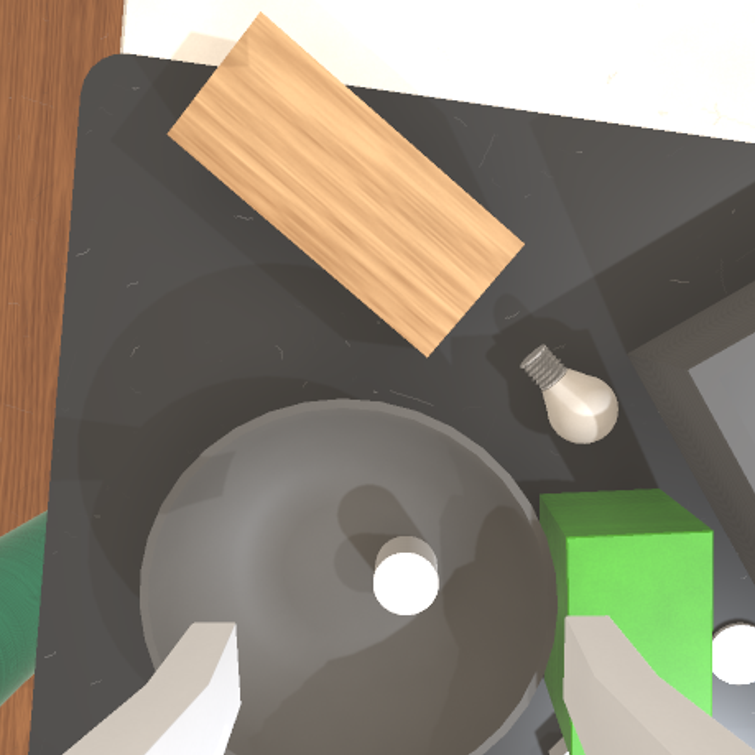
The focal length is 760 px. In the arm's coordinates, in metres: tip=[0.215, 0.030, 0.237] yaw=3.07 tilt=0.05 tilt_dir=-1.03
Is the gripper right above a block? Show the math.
Block: pixel (634, 583)
Where the gripper would land: (408, 486)
Gap right in the picture ≈ 0.071 m
Gap up in the picture ≈ -0.020 m
Picture right, in the arm's axes = (cos(yaw), sin(yaw)) = (cos(3.07), sin(3.07)) = (-0.997, 0.072)
Picture up, in the arm's axes = (-sin(yaw), cos(yaw)) = (-0.072, -0.997)
Move = gap right · picture right + gap up · picture up = 0.071 · (-0.997, 0.072) + (-0.020) · (-0.072, -0.997) = (-0.069, 0.025) m
Target = tip + move = (0.215, 0.030) + (-0.069, 0.025) = (0.146, 0.055) m
Distance to move = √((-0.069)² + 0.025²) = 0.073 m
Lined up (within 0.02 m)? 0.073 ≥ 0.02, so no
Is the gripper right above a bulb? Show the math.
Bulb: pixel (573, 398)
Where the gripper would land: (408, 486)
Gap right in the picture ≈ 0.057 m
Gap up in the picture ≈ 0.034 m
Picture right, in the arm's axes = (cos(yaw), sin(yaw)) = (cos(3.07), sin(3.07)) = (-0.997, 0.072)
Picture up, in the arm's axes = (-sin(yaw), cos(yaw)) = (-0.072, -0.997)
Move = gap right · picture right + gap up · picture up = 0.057 · (-0.997, 0.072) + 0.034 · (-0.072, -0.997) = (-0.059, -0.030) m
Target = tip + move = (0.215, 0.030) + (-0.059, -0.030) = (0.156, 0.000) m
Distance to move = √((-0.059)² + (-0.030)²) = 0.066 m
Lined up (within 0.02 m)? 0.066 ≥ 0.02, so no
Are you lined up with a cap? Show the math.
Cap: pixel (405, 576)
Where the gripper would land: (408, 486)
Gap right in the picture ≈ -0.002 m
Gap up in the picture ≈ -0.028 m
Picture right, in the arm's axes = (cos(yaw), sin(yaw)) = (cos(3.07), sin(3.07)) = (-0.997, 0.072)
Picture up, in the arm's axes = (-sin(yaw), cos(yaw)) = (-0.072, -0.997)
Move = gap right · picture right + gap up · picture up = -0.002 · (-0.997, 0.072) + (-0.028) · (-0.072, -0.997) = (0.004, 0.028) m
Target = tip + move = (0.215, 0.030) + (0.004, 0.028) = (0.219, 0.058) m
Distance to move = √(0.004² + 0.028²) = 0.028 m
Lined up (within 0.02 m)? 0.028 ≥ 0.02, so no
